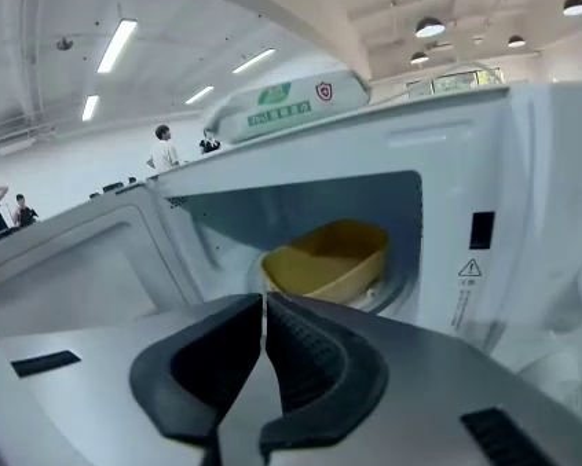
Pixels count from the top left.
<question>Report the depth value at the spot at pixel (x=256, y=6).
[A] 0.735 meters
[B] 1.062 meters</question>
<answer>B</answer>
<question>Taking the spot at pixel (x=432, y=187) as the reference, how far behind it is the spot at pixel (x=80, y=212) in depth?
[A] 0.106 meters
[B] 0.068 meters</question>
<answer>B</answer>
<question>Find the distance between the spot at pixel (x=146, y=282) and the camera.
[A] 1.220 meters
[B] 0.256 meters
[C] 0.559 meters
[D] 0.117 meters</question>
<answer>B</answer>
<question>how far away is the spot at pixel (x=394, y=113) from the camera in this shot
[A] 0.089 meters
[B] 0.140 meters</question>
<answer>A</answer>
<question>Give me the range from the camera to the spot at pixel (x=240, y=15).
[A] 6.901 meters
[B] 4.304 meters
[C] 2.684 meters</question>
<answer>C</answer>
